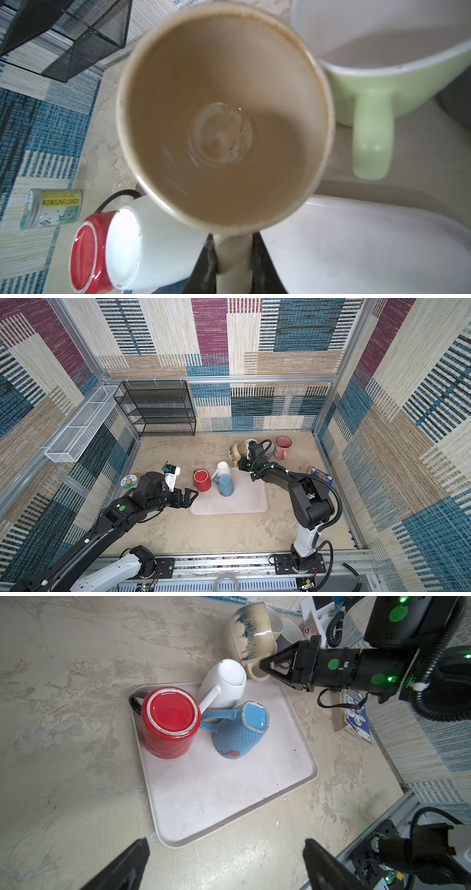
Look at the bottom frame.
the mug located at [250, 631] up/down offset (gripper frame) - 11.9 cm up
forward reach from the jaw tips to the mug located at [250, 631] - 32.5 cm
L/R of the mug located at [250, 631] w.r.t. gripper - right
